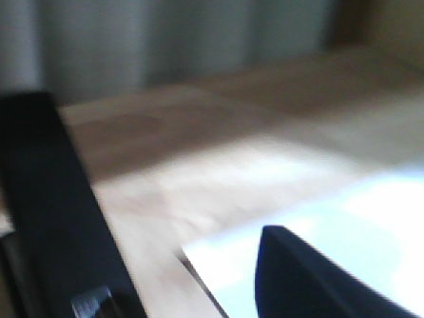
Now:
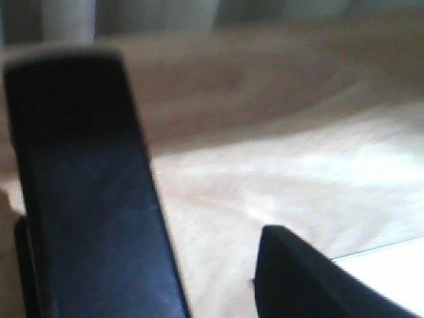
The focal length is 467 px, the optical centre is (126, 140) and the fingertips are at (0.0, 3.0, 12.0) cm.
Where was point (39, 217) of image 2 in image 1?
[14, 198]
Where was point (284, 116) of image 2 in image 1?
[192, 145]
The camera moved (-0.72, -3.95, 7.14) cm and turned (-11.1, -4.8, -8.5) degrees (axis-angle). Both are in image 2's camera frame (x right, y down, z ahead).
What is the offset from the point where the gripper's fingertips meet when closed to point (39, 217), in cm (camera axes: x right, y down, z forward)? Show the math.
Same point in image 1: (14, 198)
Lens distortion: small
Without the rotation = (14, 198) rotated by (11.1, 4.8, 8.5) degrees = (54, 93)
Parallax in y = 93 - 217 = -124 px
Pixels from centre = 93 - 140 = -47 px
Depth = (focal length * move down - pixels from centre * move ahead) / parallax = (467 * (-3.95) - (-47) * 7.14) / (-124) = (-1844.65 - (-335.58)) / (-124) = -1509.07 / (-124) = 12.2 cm
Right of the camera = (x - centre x) * depth / focal length = (39 - 126) * 12.2 / 467 = -2.3 cm
Down from the camera = (y - centre y) * depth / focal length = (217 - 140) * 12.2 / 467 = 2.0 cm
Offset = (right, down, depth) - fingertips = (-2.3, 2.0, 12.2) - (0.0, 3.0, 12.0) = (-2.3, -1.0, 0.2) cm
Is that point where the fingertips would close? maybe
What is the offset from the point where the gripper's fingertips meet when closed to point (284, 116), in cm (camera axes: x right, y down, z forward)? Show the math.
Same point in image 1: (192, 145)
Lens distortion: small
Without the rotation = (192, 145) rotated by (11.1, 4.8, 8.5) degrees = (239, 66)
Parallax in y = 66 - 116 = -50 px
Pixels from centre = 66 - 140 = -74 px
Depth = (focal length * move down - pixels from centre * move ahead) / parallax = (467 * (-3.95) - (-74) * 7.14) / (-50) = (-1844.65 - (-528.36)) / (-50) = -1316.29 / (-50) = 26.3 cm
Right of the camera = (x - centre x) * depth / focal length = (284 - 126) * 26.3 / 467 = 8.9 cm
Down from the camera = (y - centre y) * depth / focal length = (116 - 140) * 26.3 / 467 = -1.4 cm
Offset = (right, down, depth) - fingertips = (8.9, -1.4, 26.3) - (0.0, 3.0, 12.0) = (8.9, -4.4, 14.3) cm
Is that point where the fingertips would close? no
